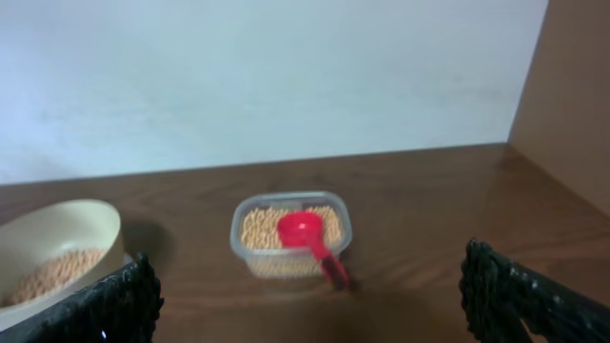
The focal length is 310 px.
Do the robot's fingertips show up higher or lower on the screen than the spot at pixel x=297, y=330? higher
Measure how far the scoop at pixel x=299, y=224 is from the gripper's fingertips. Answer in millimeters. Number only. 345
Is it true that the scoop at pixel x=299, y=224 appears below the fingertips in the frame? no
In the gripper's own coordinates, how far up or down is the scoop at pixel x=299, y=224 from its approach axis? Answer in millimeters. down by 180
